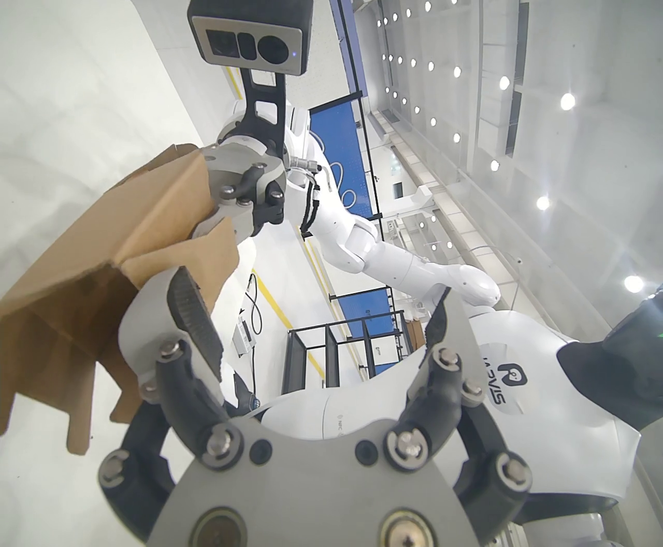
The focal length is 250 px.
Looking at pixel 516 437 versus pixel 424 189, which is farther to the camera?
pixel 424 189

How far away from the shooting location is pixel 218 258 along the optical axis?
13.9 centimetres

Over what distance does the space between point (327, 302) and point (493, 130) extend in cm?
414.5

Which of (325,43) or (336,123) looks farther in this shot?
(336,123)

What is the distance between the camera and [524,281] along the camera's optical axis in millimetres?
4358

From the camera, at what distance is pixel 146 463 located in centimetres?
6.7

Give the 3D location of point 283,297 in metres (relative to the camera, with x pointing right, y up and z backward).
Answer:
(-0.327, -0.189, -2.468)

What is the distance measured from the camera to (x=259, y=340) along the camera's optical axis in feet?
6.087

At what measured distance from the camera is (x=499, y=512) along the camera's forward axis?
53 mm

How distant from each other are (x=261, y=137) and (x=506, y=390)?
41.2cm

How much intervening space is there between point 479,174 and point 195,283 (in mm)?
6063

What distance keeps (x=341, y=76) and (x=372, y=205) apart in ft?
5.015

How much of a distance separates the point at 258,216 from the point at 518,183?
5331 millimetres

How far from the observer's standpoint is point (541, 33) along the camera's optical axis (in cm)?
272.1

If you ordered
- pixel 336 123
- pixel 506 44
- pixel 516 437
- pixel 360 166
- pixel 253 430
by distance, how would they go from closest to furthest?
1. pixel 253 430
2. pixel 516 437
3. pixel 336 123
4. pixel 360 166
5. pixel 506 44

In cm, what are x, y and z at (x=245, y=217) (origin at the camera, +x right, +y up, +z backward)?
(-4.4, 3.7, -15.1)

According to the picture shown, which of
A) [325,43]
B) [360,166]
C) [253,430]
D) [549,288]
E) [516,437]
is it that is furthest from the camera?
[549,288]

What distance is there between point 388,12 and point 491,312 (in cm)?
758.1

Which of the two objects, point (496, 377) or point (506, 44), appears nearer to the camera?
point (496, 377)

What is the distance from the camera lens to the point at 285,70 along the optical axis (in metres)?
0.151

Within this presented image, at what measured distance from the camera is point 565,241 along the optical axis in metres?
3.399

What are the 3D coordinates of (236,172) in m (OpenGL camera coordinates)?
(-0.054, 0.070, -0.164)

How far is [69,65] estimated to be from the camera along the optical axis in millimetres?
270
